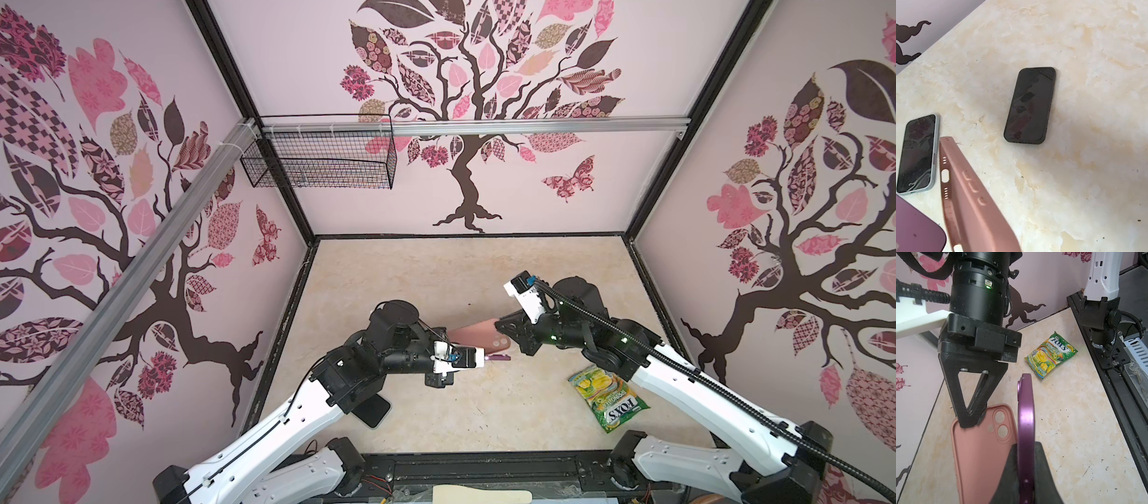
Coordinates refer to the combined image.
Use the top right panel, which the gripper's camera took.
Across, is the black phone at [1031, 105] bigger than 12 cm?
no
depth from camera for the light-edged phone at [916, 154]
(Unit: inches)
18.4 in
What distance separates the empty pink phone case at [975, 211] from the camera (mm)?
105 mm
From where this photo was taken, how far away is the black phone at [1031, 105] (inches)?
17.5 in
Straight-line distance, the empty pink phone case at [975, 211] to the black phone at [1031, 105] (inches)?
13.8 in
